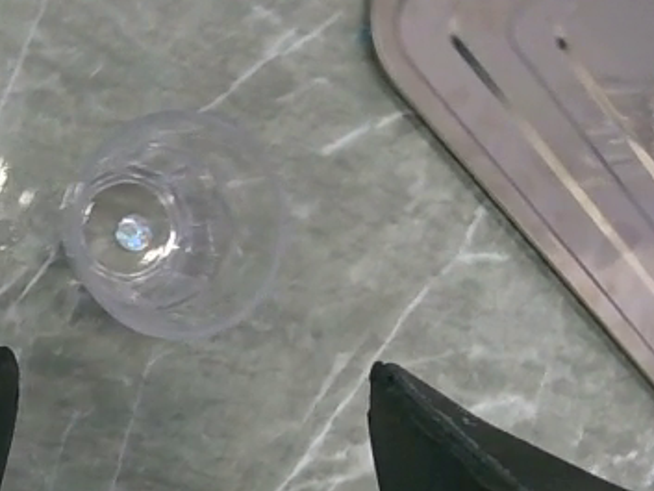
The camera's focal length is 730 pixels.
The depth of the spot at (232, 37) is 11.2 in.
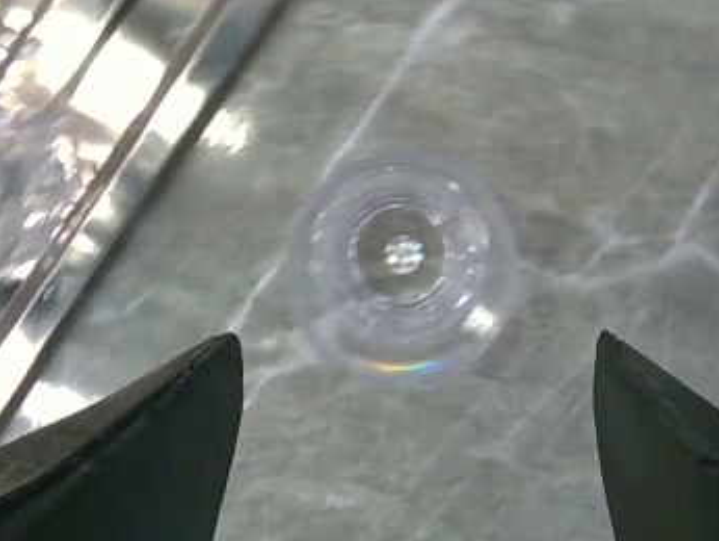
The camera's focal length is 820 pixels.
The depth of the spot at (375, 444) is 11.8 in.
